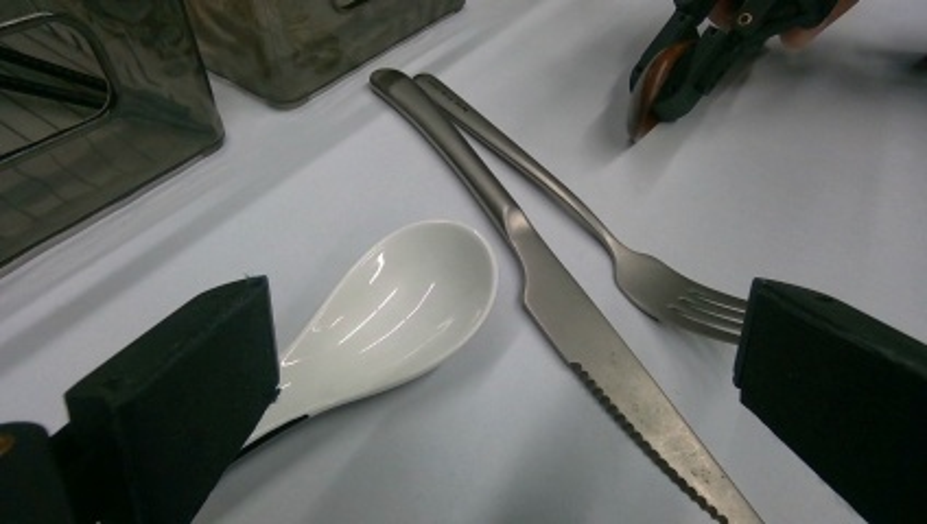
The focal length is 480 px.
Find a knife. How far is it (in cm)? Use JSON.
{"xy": [567, 317], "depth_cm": 15.1}
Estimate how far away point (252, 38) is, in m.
0.185
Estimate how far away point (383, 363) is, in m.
0.136
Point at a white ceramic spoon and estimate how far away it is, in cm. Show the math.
Position in the image: (407, 306)
Edges: (283, 429), (478, 234)
Apparent span = sqrt((478 - 283)^2 + (429 - 234)^2) = 276 px
Physical span ≈ 7.4 cm
Depth = focal length * physical span / apparent span = 480 * 7.4 / 276 = 12.9 cm
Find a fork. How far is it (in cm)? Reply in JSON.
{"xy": [667, 295], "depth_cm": 16.0}
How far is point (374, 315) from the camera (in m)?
0.137
